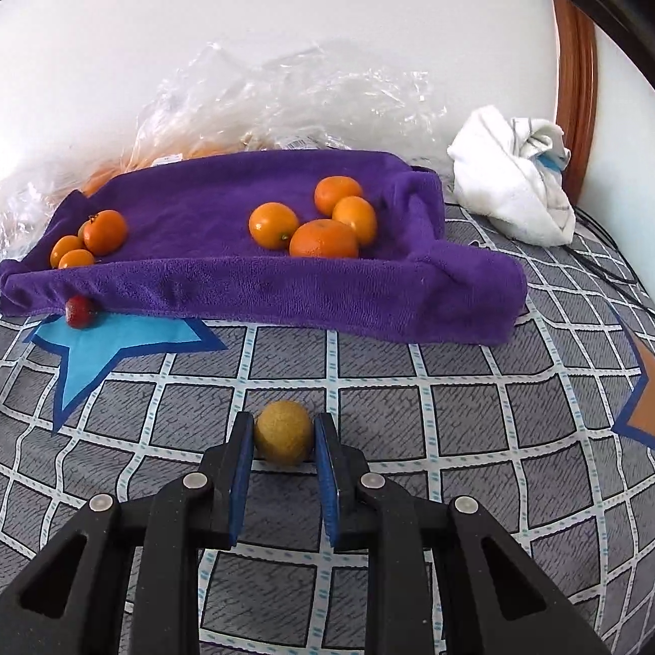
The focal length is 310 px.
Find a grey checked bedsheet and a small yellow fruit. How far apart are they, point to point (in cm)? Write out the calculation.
Grey checked bedsheet: at (508, 426), depth: about 11.1 cm
Small yellow fruit: at (284, 431), depth: about 10.9 cm
Difference in the image plane: about 10.3 cm
Depth difference = 11.1 - 10.9 = 0.2 cm
Distance = sqrt(difference in the image plane^2 + depth difference^2) = sqrt(10.3^2 + 0.2^2) = 10.3 cm
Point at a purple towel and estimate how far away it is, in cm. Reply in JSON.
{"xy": [407, 282], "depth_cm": 13.5}
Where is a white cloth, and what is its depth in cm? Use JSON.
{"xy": [508, 167], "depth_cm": 17.7}
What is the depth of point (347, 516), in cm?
6.9
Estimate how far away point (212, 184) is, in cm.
29.7
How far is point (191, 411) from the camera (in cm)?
13.7
